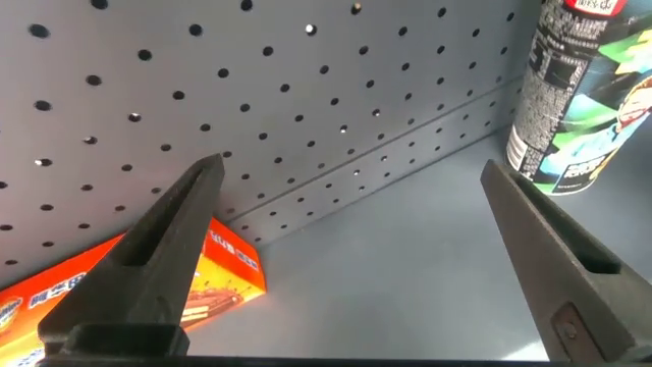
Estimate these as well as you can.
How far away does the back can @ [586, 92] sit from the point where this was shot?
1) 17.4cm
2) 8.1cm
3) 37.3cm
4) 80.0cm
1)

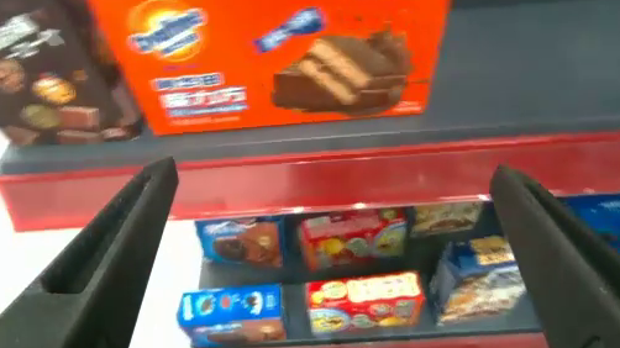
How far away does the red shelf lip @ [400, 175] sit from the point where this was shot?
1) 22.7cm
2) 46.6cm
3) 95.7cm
1)

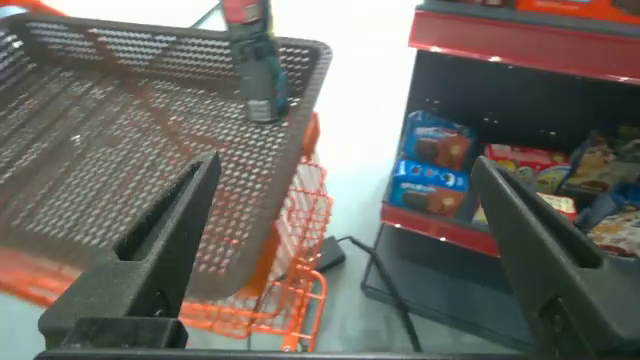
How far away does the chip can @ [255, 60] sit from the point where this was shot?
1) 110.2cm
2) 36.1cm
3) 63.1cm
2)

